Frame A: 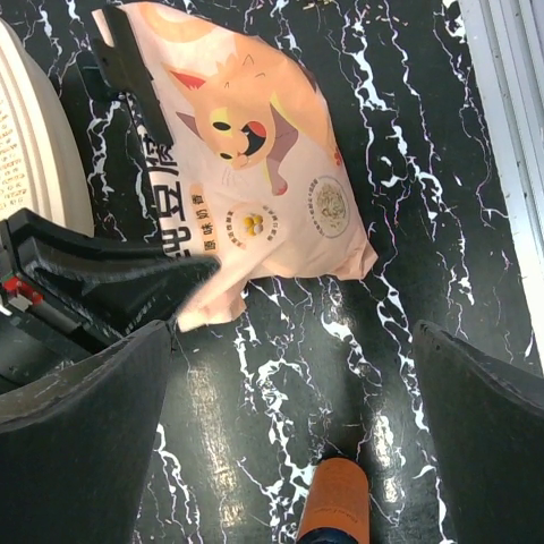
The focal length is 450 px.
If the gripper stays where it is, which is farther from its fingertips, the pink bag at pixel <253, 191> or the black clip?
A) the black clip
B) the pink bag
A
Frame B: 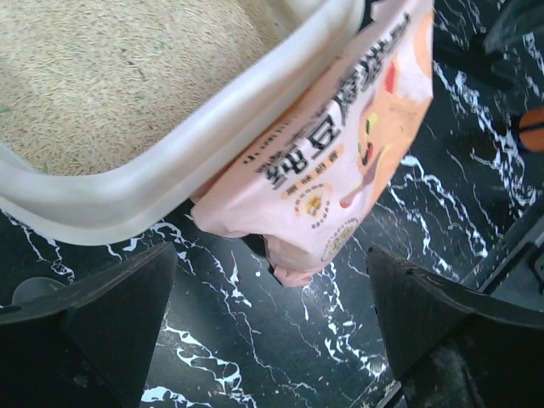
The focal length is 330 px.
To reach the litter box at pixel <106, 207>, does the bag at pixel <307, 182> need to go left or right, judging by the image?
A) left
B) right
A
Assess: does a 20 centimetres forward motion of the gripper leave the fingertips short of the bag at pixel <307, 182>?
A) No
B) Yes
A
